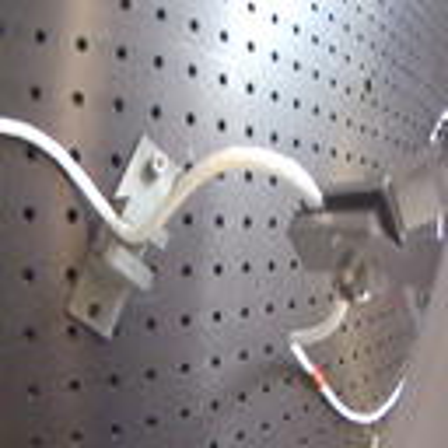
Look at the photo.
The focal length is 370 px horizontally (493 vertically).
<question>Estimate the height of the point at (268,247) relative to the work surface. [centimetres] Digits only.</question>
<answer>0.0</answer>
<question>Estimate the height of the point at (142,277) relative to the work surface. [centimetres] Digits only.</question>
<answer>2.8</answer>
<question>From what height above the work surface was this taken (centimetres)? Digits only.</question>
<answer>20.5</answer>
